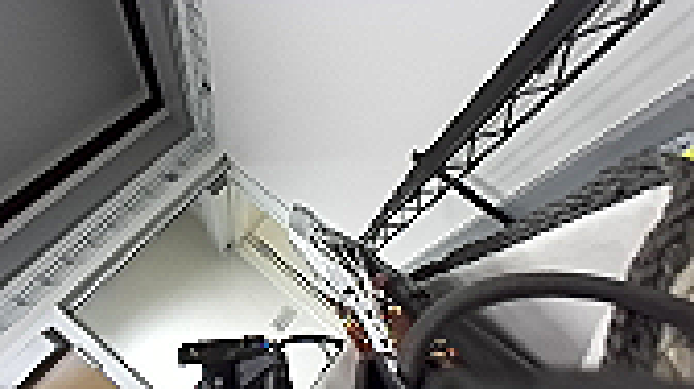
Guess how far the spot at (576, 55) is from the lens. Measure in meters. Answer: 0.58 m
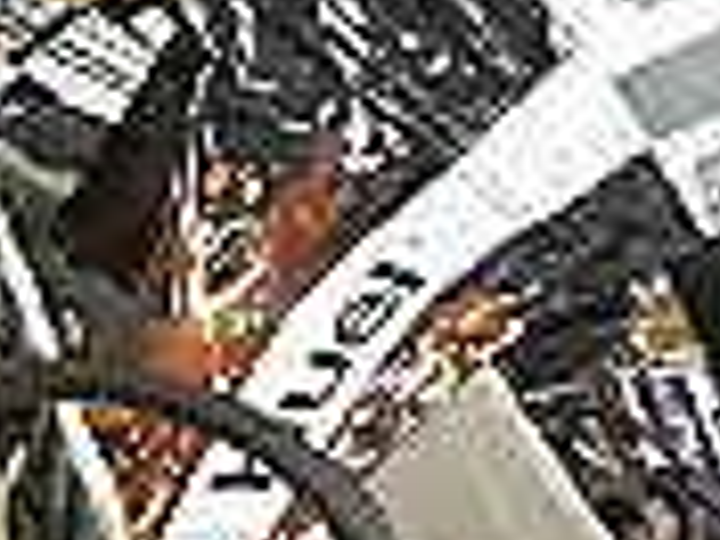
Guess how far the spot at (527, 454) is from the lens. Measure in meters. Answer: 0.43 m
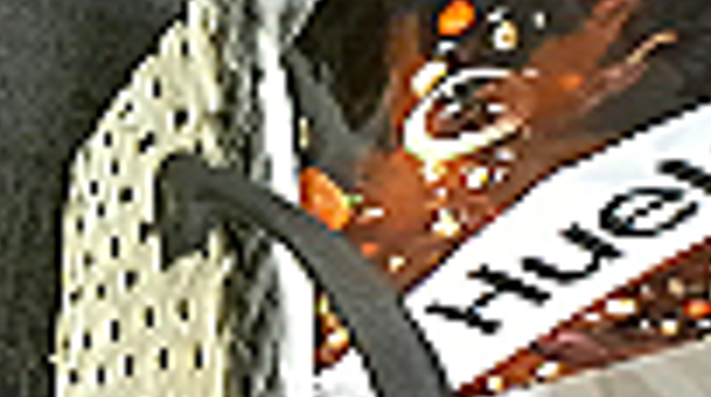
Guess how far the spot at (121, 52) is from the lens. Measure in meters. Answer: 0.32 m
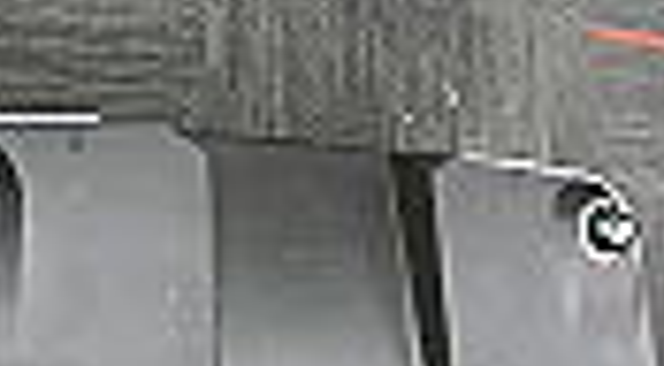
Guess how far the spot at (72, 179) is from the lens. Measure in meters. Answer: 0.42 m
